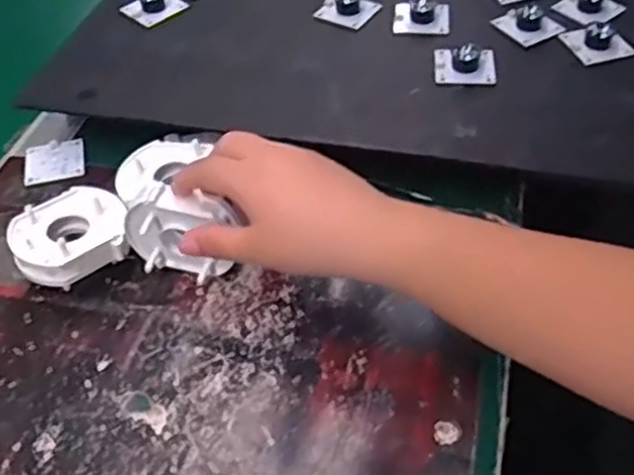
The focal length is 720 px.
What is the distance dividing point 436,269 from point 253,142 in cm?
12.3

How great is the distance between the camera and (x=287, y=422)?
0.396 metres

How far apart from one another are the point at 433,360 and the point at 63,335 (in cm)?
22.3

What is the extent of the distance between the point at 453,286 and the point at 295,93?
8.65 inches

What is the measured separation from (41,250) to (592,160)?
1.162 ft

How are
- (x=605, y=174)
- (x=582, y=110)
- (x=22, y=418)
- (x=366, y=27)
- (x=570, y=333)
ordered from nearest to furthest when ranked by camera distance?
(x=570, y=333) < (x=22, y=418) < (x=605, y=174) < (x=582, y=110) < (x=366, y=27)

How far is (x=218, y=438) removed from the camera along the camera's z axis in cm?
39.3

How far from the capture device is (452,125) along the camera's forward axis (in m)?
0.496

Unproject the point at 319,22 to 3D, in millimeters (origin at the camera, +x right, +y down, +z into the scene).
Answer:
(3, -180, 590)

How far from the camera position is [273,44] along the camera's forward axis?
56.3 cm

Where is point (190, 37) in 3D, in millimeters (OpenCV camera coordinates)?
(-102, -162, 577)

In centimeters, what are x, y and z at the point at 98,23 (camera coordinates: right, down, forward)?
(-18.8, -18.5, 61.7)

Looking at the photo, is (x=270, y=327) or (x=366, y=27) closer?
(x=270, y=327)

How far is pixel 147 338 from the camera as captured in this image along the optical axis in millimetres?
438

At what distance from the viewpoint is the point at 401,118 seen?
0.505 meters

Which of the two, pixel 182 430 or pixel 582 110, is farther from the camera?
pixel 582 110

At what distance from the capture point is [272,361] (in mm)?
420

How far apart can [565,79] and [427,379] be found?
0.864 feet

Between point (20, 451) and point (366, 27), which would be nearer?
point (20, 451)

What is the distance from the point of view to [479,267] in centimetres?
36.8

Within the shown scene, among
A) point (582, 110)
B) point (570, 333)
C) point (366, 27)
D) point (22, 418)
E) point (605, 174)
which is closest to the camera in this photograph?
point (570, 333)

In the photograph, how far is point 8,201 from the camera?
0.528m

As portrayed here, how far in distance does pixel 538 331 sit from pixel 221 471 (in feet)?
0.589
